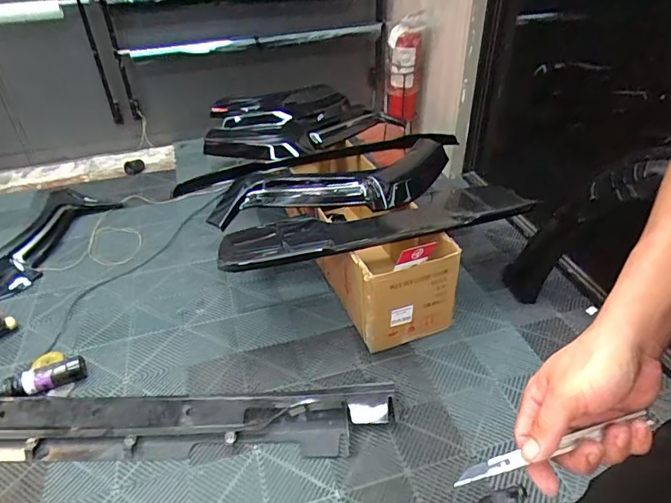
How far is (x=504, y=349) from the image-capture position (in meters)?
1.57

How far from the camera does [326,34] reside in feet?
8.88

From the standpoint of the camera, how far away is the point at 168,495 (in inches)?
49.38

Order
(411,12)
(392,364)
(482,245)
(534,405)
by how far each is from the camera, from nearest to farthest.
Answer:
1. (534,405)
2. (392,364)
3. (482,245)
4. (411,12)

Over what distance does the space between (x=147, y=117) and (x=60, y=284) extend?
3.807ft

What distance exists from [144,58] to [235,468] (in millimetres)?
2143

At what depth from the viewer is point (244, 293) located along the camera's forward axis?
1.81 meters

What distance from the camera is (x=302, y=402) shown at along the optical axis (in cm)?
140.4

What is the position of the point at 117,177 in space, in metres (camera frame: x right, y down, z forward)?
(-1.162, -0.397, 2.481)

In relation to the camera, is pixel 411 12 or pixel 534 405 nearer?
pixel 534 405

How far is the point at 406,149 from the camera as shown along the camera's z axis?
210.0 centimetres

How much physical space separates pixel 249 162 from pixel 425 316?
36.69 inches

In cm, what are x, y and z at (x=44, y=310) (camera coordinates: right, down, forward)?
(-110.7, 22.6, 177.2)

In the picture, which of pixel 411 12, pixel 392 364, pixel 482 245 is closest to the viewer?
pixel 392 364

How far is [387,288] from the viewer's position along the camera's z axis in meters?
1.43

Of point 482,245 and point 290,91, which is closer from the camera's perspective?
point 482,245

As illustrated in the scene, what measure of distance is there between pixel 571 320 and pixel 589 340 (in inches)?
57.76

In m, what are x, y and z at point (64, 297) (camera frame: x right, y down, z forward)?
(-1.064, 0.183, 1.830)

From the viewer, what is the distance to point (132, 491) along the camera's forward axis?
1.26 metres

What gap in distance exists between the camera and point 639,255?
36.9 cm

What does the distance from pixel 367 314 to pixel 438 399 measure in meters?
0.34

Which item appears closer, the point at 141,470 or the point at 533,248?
the point at 141,470

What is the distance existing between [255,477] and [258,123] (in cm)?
147.1
